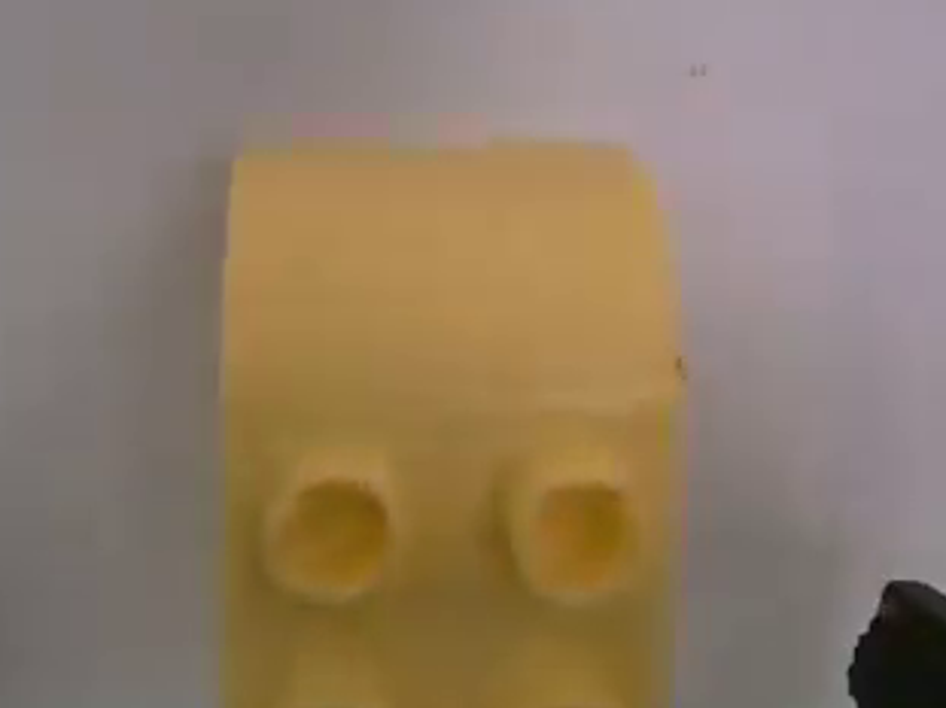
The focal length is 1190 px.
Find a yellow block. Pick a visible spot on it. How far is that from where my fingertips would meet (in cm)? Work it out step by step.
Where the fingertips would meet: pixel (372, 651), depth ≈ 9.5 cm
Yellow block: pixel (448, 484), depth ≈ 7.2 cm
Forward = object depth − fingertip depth = 7.2 − 9.5 = -2.3 cm
Right of the fingertips ≈ 0.4 cm
Down from the fingertips ≈ -1.8 cm
Distance = √(forward² + right² + down²) = √((-2.3)² + 0.4² + (-1.8)²) = 2.9 cm
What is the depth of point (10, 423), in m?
0.10
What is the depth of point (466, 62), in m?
0.10
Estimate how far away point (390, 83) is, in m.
0.10
